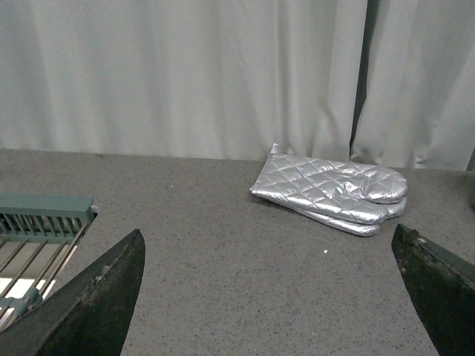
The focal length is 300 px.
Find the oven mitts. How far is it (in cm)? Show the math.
Position in the image: (334, 189)
Endpoints: (258, 177), (404, 208)
Size in the image = sqrt((404 - 258)^2 + (208 - 177)^2) = 149 px
Actual size: about 25.5 cm
Distance = focal length * actual size / size in the image = 300 * 25.5 / 149 = 51.3 cm
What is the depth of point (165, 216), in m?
0.497
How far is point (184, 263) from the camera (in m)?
0.415
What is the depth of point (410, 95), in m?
0.578
